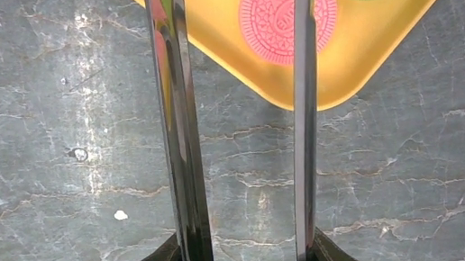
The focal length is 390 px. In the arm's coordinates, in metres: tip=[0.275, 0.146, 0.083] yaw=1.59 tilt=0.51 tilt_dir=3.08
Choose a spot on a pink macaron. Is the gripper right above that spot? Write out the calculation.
Pink macaron: pixel (275, 9)
Where the gripper would land: (244, 169)
Error right in the image: about 0.016 m
Error up in the image: about 0.082 m
Image right, in the arm's axes = (cos(yaw), sin(yaw)) = (cos(1.59), sin(1.59)) = (-0.019, 1.000)
Image up, in the arm's axes = (-sin(yaw), cos(yaw)) = (-1.000, -0.019)
Move = error right * image right + error up * image up = 0.016 * (-0.019, 1.000) + 0.082 * (-1.000, -0.019) = (-0.082, 0.014) m
Goal = tip + move = (0.275, 0.146) + (-0.082, 0.014) = (0.193, 0.160) m
Distance to move = sqrt((-0.082)^2 + 0.014^2) = 0.083 m
Lined up (within 0.02 m)? 0.083 >= 0.02, so no
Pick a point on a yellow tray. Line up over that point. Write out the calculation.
Yellow tray: pixel (378, 54)
Where the gripper would land: (244, 169)
Error right in the image: about 0.065 m
Error up in the image: about 0.062 m
Image right, in the arm's axes = (cos(yaw), sin(yaw)) = (cos(1.59), sin(1.59)) = (-0.019, 1.000)
Image up, in the arm's axes = (-sin(yaw), cos(yaw)) = (-1.000, -0.019)
Move = error right * image right + error up * image up = 0.065 * (-0.019, 1.000) + 0.062 * (-1.000, -0.019) = (-0.063, 0.064) m
Goal = tip + move = (0.275, 0.146) + (-0.063, 0.064) = (0.212, 0.210) m
Distance to move = sqrt((-0.063)^2 + 0.064^2) = 0.090 m
Lined up already (within 0.02 m)? 0.090 >= 0.02, so no
